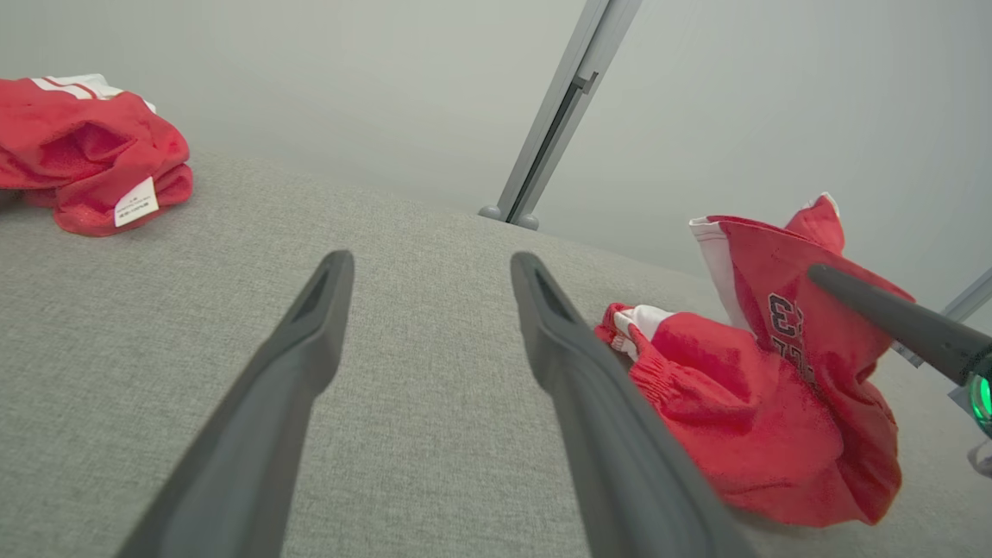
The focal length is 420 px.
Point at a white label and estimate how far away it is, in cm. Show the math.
Position in the image: (135, 205)
Edge pixels: (114, 211), (154, 193)
Apparent size = sqrt((154 - 114)^2 + (211 - 193)^2) = 44 px
Actual size ≈ 2.6 cm
Depth = focal length * actual size / apparent size = 420 * 2.6 / 44 = 24.8 cm
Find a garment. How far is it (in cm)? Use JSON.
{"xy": [52, 141], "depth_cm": 23.8}
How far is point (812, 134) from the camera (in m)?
0.687
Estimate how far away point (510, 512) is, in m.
0.195
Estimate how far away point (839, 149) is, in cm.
70.0
